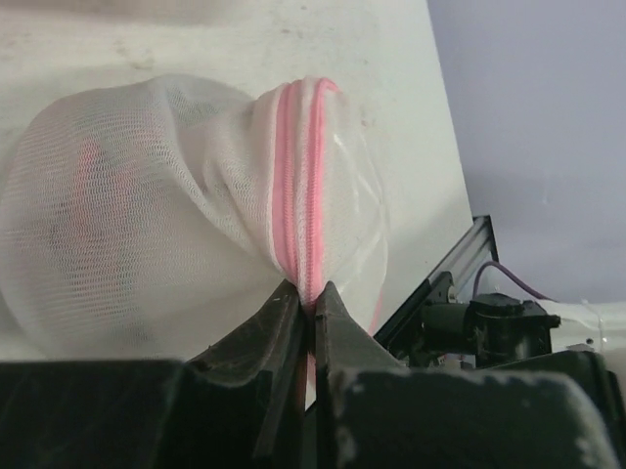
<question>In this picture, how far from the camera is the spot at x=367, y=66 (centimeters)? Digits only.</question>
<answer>48.0</answer>
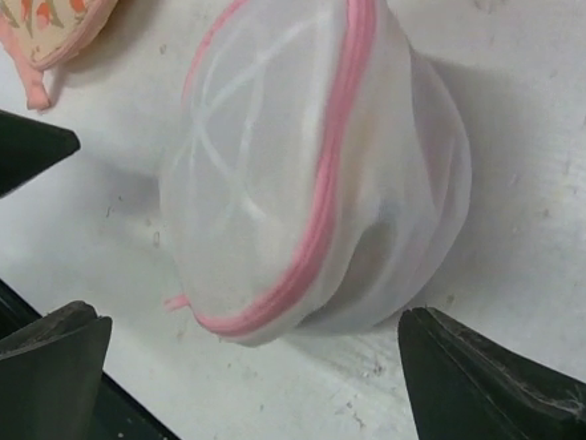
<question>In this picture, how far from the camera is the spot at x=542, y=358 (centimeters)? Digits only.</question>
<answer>25.4</answer>
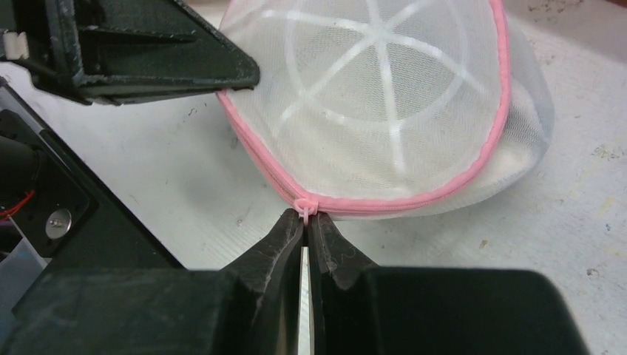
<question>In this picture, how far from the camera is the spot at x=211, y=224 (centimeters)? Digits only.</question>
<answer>27.3</answer>
